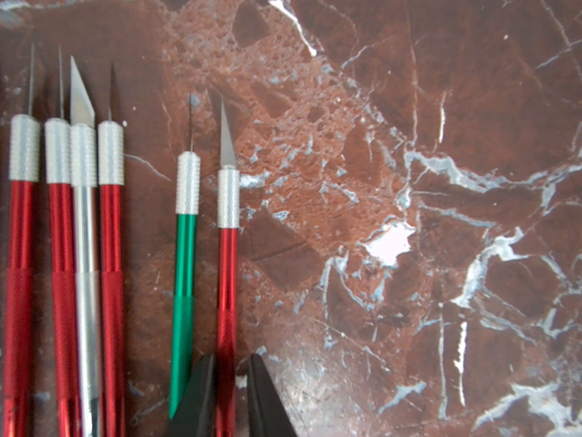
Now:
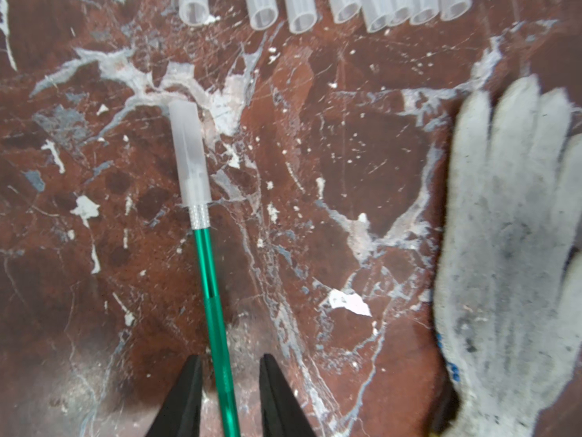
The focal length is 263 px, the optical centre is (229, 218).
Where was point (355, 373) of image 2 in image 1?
out of view
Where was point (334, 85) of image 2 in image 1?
out of view
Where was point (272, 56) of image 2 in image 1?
out of view
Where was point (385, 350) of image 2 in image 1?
out of view
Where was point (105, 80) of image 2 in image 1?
[531, 414]
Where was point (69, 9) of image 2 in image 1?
[511, 346]
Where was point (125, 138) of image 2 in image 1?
out of view
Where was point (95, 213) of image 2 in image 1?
out of view
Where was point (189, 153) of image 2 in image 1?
out of view
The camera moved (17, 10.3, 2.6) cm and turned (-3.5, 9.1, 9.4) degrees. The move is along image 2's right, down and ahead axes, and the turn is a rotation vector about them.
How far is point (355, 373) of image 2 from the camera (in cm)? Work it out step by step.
Same point in image 1: out of view, so can't triangulate
Estimated depth ≈ 13.9 cm
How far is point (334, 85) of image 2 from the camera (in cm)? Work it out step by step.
Same point in image 1: out of view, so can't triangulate
Estimated depth ≈ 13.5 cm
